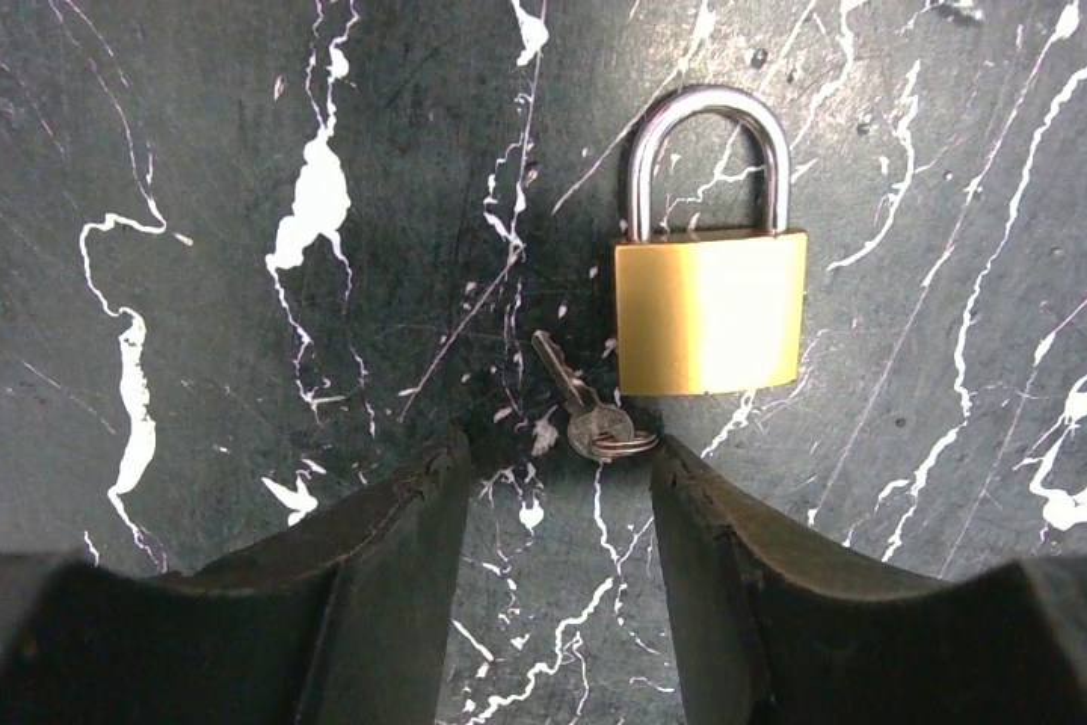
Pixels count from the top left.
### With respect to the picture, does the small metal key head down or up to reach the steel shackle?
Up

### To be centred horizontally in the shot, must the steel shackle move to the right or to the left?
Left

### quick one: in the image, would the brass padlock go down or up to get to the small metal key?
Down

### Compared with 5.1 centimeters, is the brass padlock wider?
No

